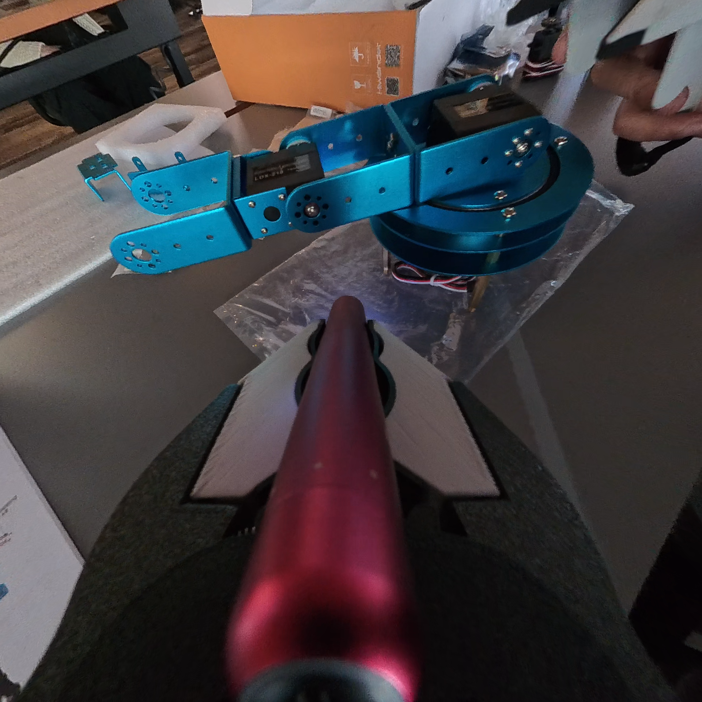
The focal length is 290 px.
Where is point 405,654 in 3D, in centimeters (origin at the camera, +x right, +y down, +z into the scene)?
(0.7, 4.1, 4.0)

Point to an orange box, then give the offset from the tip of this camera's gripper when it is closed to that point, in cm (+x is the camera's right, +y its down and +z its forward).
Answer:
(304, 49), offset (-5.4, -33.1, 18.5)

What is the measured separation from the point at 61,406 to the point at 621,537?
338mm

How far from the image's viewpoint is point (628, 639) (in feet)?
0.14

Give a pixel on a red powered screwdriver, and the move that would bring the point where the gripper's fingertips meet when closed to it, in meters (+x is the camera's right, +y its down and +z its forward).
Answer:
[334, 456], offset (-0.003, 0.034, -0.098)

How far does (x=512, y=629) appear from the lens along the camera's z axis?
1.65 inches

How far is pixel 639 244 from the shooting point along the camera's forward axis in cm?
21.9

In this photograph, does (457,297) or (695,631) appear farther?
(695,631)

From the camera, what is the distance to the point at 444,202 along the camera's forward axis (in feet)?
0.50

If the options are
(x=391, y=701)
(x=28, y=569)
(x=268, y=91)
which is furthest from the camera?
(x=268, y=91)

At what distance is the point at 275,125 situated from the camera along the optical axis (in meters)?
0.38

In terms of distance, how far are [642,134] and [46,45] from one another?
4.517 feet

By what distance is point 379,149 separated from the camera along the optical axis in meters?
0.17

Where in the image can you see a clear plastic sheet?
[304,296]

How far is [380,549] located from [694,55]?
0.25 metres

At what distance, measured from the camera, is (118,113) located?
4.369ft

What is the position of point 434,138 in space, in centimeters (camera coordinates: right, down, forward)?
(4.6, -11.6, 16.1)

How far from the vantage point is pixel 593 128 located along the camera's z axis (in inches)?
11.69

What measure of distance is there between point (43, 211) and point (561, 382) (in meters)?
0.53

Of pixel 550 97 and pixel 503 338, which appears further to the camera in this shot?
pixel 550 97
